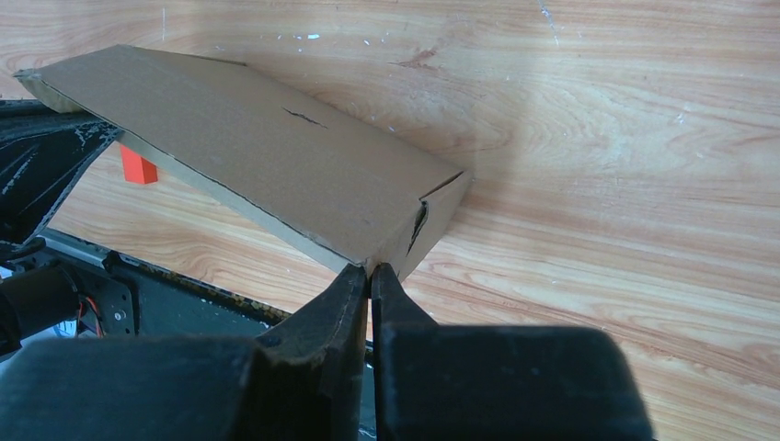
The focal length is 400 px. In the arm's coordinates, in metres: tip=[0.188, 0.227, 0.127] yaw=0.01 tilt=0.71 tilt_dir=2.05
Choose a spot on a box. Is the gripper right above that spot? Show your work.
Box: pixel (350, 193)
Where the gripper would land: (444, 203)
Error right in the picture ≈ -0.012 m
Error up in the picture ≈ 0.025 m
Picture right, in the arm's axes = (cos(yaw), sin(yaw)) = (cos(0.01), sin(0.01)) = (1.000, 0.010)
Picture up, in the arm's axes = (-sin(yaw), cos(yaw)) = (-0.010, 1.000)
Move = error right · picture right + error up · picture up = -0.012 · (1.000, 0.010) + 0.025 · (-0.010, 1.000) = (-0.012, 0.025) m
Target = tip + move = (0.188, 0.227) + (-0.012, 0.025) = (0.176, 0.252) m
Distance to move = √((-0.012)² + 0.025²) = 0.028 m
Lined up (within 0.02 m)? 0.028 ≥ 0.02, so no
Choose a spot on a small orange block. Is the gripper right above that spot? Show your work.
Small orange block: pixel (139, 169)
Where the gripper would land: (444, 203)
Error right in the picture ≈ -0.259 m
Error up in the picture ≈ 0.014 m
Picture right, in the arm's axes = (cos(yaw), sin(yaw)) = (cos(0.01), sin(0.01)) = (1.000, 0.010)
Picture up, in the arm's axes = (-sin(yaw), cos(yaw)) = (-0.010, 1.000)
Move = error right · picture right + error up · picture up = -0.259 · (1.000, 0.010) + 0.014 · (-0.010, 1.000) = (-0.259, 0.011) m
Target = tip + move = (0.188, 0.227) + (-0.259, 0.011) = (-0.071, 0.238) m
Distance to move = √((-0.259)² + 0.011²) = 0.259 m
Lined up (within 0.02 m)? 0.259 ≥ 0.02, so no
